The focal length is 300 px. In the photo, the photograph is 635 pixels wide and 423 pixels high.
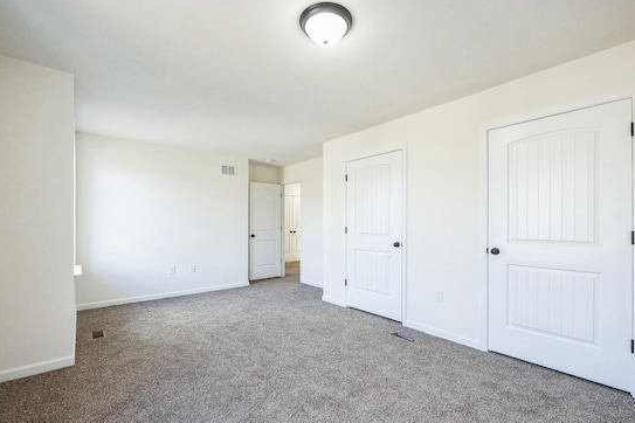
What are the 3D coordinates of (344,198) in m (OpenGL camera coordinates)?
(0.39, 0.18, -4.38)

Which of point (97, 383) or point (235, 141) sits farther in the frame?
point (235, 141)

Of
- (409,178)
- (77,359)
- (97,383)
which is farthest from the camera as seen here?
(409,178)

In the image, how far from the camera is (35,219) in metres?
2.47

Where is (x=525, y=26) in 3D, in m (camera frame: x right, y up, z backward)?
(1.31, 1.16, -1.94)

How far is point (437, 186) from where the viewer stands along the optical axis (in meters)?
3.24

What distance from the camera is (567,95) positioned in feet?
7.80

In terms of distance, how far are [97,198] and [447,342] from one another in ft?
16.0

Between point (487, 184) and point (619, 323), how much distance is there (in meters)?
1.40

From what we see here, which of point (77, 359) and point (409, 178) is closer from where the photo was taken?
point (77, 359)

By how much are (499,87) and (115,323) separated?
4.86m

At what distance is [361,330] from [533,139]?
249 cm

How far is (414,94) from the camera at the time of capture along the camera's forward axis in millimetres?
2967

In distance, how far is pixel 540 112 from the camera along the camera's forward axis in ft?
8.20

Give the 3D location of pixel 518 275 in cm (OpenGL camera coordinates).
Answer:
(176, -56, -261)

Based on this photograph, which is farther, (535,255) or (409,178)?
(409,178)

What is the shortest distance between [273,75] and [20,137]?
2028 mm

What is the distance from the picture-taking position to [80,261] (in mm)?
4255

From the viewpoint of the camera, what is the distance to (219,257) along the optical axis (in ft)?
17.9

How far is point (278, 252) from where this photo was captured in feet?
21.9

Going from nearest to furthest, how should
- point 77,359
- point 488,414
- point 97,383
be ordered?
point 488,414, point 97,383, point 77,359

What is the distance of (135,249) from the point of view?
15.3ft

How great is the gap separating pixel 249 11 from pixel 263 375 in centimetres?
254
